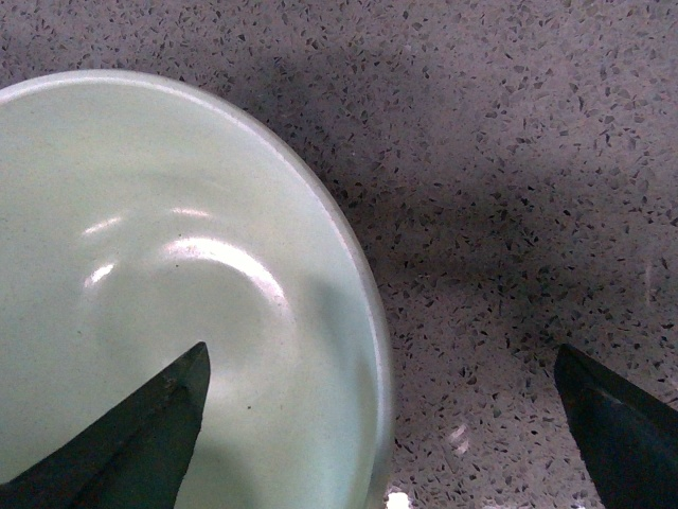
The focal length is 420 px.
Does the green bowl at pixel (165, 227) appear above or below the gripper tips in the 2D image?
Above
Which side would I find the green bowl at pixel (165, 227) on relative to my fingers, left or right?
Left
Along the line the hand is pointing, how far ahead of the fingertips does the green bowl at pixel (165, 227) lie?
0.049 m
